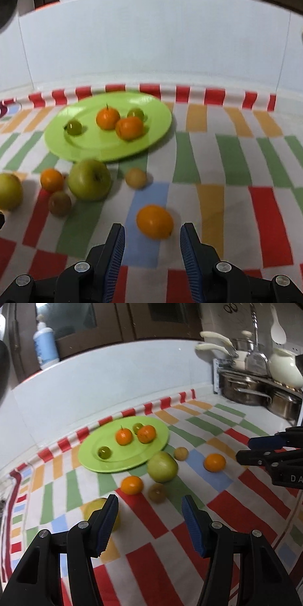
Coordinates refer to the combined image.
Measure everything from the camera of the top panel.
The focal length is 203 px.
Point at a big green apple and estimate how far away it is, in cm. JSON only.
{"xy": [89, 179], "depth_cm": 20.5}
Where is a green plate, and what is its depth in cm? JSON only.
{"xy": [156, 112], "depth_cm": 34.5}
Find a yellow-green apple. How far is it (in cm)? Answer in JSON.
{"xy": [5, 191], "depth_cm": 19.6}
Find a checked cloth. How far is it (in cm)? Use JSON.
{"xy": [232, 211], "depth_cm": 21.5}
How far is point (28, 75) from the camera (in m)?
0.39
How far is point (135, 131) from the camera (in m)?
0.28
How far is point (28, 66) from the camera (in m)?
0.38
